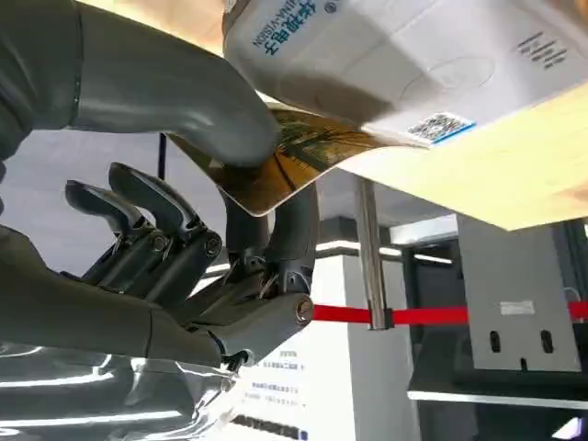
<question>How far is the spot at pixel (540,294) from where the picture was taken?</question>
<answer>The depth is 93.2 centimetres.</answer>
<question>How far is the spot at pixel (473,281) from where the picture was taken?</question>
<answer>The depth is 101.3 centimetres.</answer>
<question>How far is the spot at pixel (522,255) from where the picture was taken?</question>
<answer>The depth is 97.7 centimetres.</answer>
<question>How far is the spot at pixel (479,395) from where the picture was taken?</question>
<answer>The depth is 90.9 centimetres.</answer>
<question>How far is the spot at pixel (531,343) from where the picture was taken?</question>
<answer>The depth is 90.9 centimetres.</answer>
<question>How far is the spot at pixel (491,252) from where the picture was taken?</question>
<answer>The depth is 101.3 centimetres.</answer>
